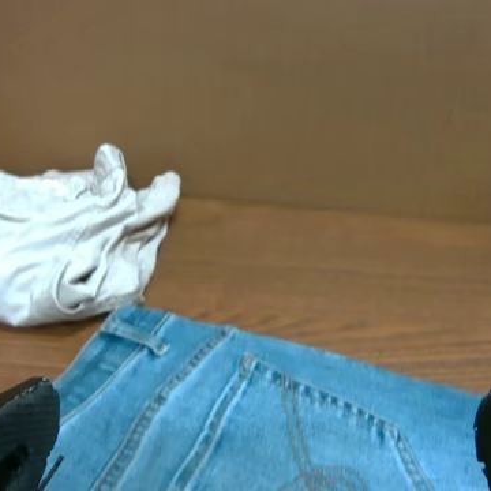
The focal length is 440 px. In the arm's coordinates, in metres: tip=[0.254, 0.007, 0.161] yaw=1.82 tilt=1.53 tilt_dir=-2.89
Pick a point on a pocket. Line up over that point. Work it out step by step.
Pocket: pixel (289, 438)
Going straight down, the gripper lands: below the image
Error right in the image ~ 0.026 m
Error up in the image ~ 0.115 m
Image right, in the arm's axes = (cos(yaw), sin(yaw)) = (cos(1.82), sin(1.82)) = (-0.247, 0.969)
Image up, in the arm's axes = (-sin(yaw), cos(yaw)) = (-0.969, -0.247)
Move = error right * image right + error up * image up = 0.026 * (-0.247, 0.969) + 0.115 * (-0.969, -0.247) = (-0.118, -0.003) m
New position = tip + move = (0.254, 0.007) + (-0.118, -0.003) = (0.136, 0.004) m
Length of the move = sqrt((-0.118)**2 + (-0.003)**2) = 0.118 m
Lined up before the move (within 0.02 m)? 0.118 >= 0.02, so no
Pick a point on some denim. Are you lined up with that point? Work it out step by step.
Denim: pixel (207, 407)
Going straight down, the gripper lands: below the image
Error right in the image ~ -0.026 m
Error up in the image ~ 0.126 m
Image right, in the arm's axes = (cos(yaw), sin(yaw)) = (cos(1.82), sin(1.82)) = (-0.247, 0.969)
Image up, in the arm's axes = (-sin(yaw), cos(yaw)) = (-0.969, -0.247)
Move = error right * image right + error up * image up = -0.026 * (-0.247, 0.969) + 0.126 * (-0.969, -0.247) = (-0.116, -0.056) m
New position = tip + move = (0.254, 0.007) + (-0.116, -0.056) = (0.138, -0.049) m
Length of the move = sqrt((-0.116)**2 + (-0.056)**2) = 0.129 m
Lined up (within 0.02 m)? 0.129 >= 0.02, so no
